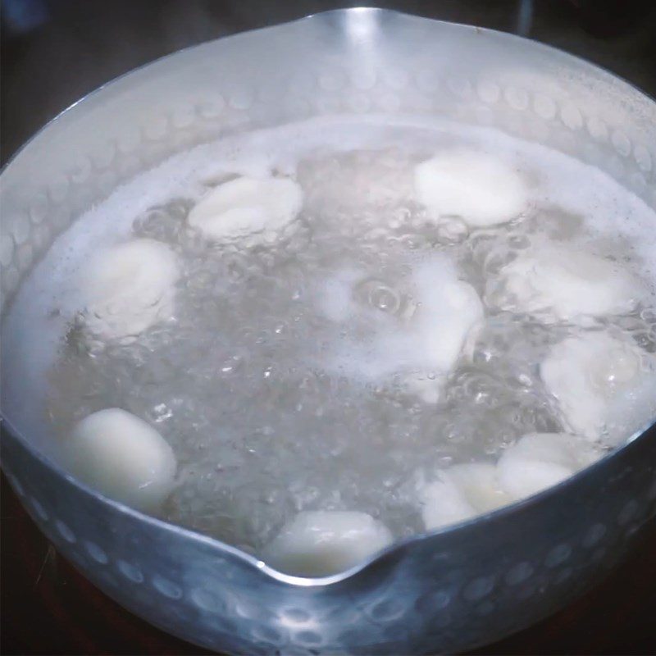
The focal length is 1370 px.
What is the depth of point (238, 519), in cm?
30.9
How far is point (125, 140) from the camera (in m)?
0.382
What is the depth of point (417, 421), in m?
0.324
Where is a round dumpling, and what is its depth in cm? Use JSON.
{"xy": [563, 285], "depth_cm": 35.0}
